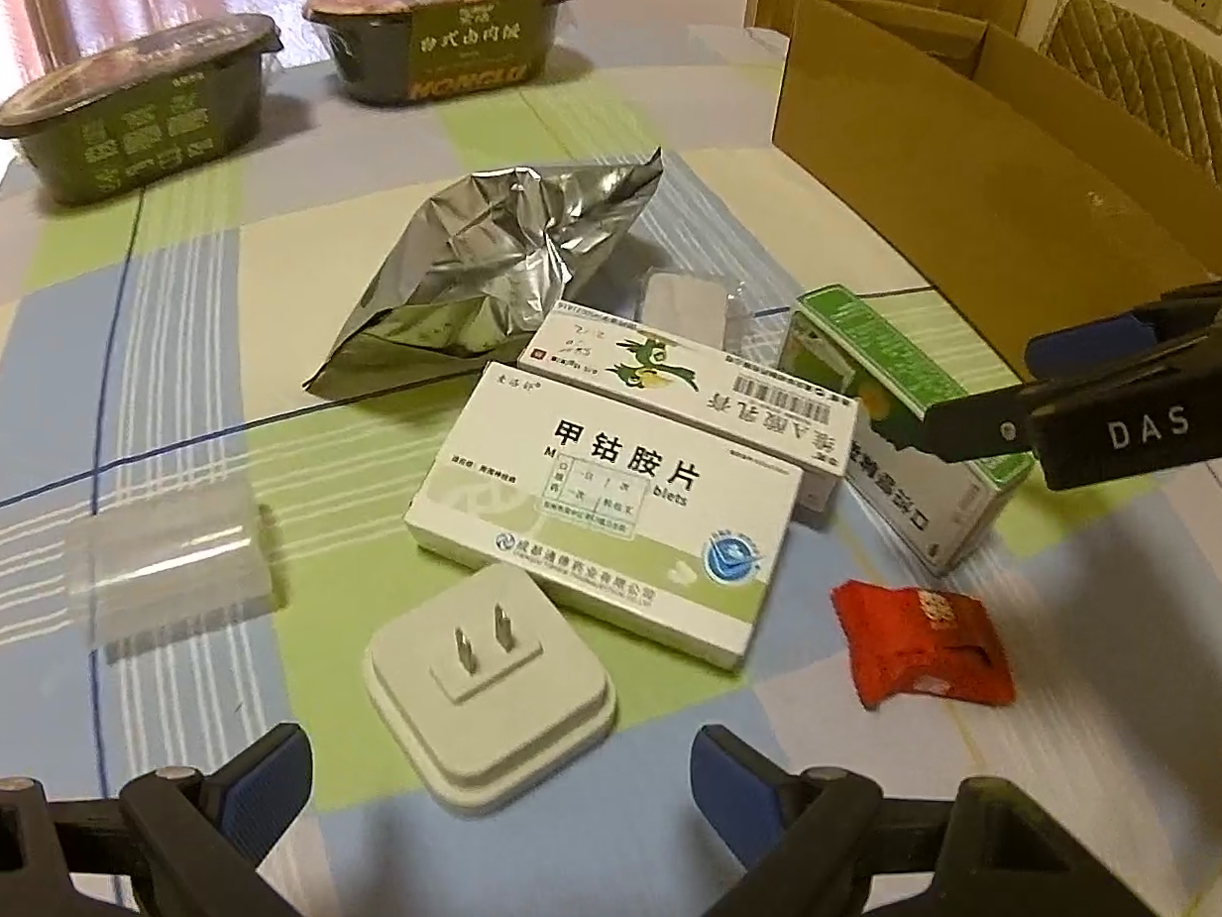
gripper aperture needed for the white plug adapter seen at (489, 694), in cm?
6.2 cm.
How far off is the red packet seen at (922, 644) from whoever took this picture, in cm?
22.7 cm.
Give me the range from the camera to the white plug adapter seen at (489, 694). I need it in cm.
20.7 cm.
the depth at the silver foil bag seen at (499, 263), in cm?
29.4 cm.
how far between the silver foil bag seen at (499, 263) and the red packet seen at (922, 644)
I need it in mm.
223 mm.
